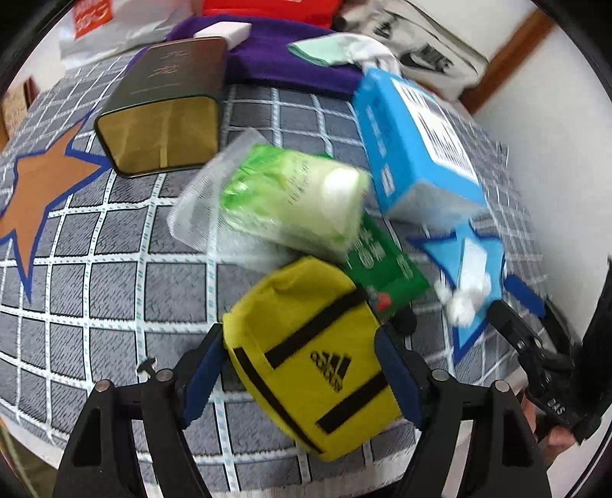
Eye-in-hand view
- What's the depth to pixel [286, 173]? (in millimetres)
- 118 mm, roughly.
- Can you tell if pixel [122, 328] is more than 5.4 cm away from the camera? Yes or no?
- Yes.
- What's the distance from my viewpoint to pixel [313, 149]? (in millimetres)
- It's 175 mm away.
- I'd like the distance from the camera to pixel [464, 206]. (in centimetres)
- Looks like 14.7 cm.
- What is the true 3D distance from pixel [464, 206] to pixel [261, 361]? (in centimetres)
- I get 17.6 cm.
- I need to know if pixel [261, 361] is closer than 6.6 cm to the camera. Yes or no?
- No.
